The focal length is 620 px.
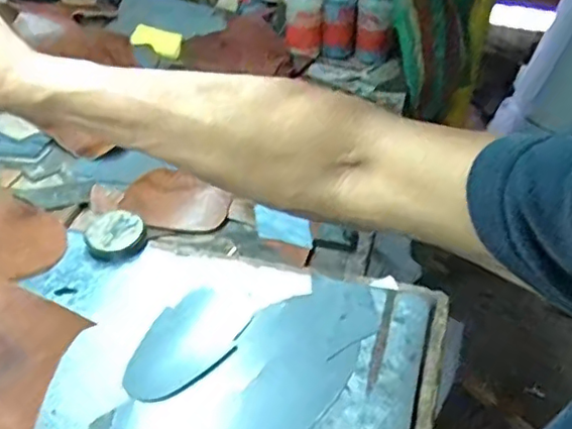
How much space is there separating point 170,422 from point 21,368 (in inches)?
9.84

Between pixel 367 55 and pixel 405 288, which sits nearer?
pixel 405 288

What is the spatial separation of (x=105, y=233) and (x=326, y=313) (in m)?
0.315

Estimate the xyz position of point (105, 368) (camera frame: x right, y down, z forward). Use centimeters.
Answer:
(-20.2, 17.3, 70.6)

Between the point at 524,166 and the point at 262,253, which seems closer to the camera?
the point at 524,166

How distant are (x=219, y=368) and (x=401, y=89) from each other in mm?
799

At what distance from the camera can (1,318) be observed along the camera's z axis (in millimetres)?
436

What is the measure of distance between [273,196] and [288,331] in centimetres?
35.5

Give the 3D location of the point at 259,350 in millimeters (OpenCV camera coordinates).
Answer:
(-29, 154, 704)

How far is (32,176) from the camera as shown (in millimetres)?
1016

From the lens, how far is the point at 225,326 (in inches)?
29.52

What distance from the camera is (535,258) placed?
0.932 feet

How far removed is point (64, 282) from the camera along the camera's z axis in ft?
2.631

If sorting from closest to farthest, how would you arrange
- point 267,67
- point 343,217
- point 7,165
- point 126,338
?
1. point 343,217
2. point 126,338
3. point 7,165
4. point 267,67

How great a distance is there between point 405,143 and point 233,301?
1.553ft

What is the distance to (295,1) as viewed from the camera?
125.5 cm

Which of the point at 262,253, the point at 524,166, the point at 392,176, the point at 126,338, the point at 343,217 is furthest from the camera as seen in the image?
the point at 262,253

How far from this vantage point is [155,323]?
0.757m

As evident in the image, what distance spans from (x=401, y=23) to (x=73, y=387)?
0.917m

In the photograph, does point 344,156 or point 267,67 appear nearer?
point 344,156

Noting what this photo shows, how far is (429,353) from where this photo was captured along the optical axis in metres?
0.711

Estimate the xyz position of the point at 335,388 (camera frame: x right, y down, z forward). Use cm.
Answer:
(5.3, 18.6, 66.6)

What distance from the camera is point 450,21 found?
1.311m
